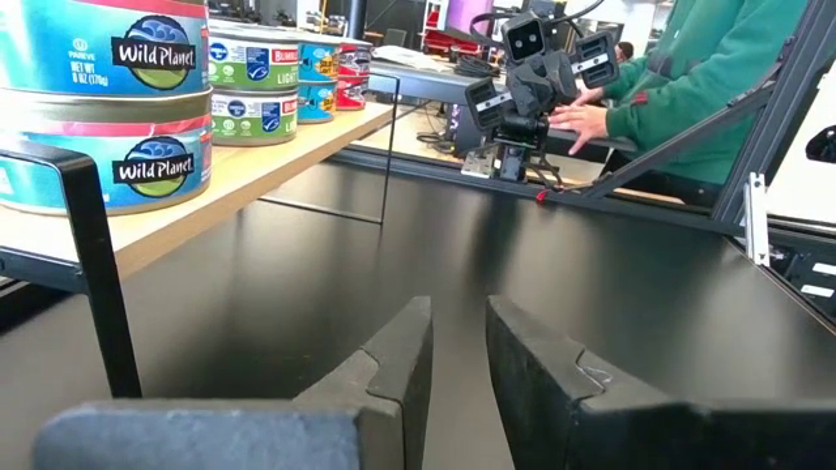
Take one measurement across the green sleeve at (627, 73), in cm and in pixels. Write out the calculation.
Actual size ≈ 10.8 cm
Endpoints: (609, 98), (640, 58)
Size in pixels = √((640 − 609)² + (98 − 58)²) = 51 px
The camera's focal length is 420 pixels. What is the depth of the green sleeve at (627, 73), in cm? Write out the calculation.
Depth = focal length × actual size / size in pixels = 420 × 10.8 / 51 = 88.9 cm
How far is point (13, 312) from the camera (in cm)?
32.5
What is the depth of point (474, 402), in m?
0.311
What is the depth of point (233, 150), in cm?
25.8
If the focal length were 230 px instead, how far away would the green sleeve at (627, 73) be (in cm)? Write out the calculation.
Depth = focal length × actual size / size in pixels = 230 × 10.8 / 51 = 48.7 cm
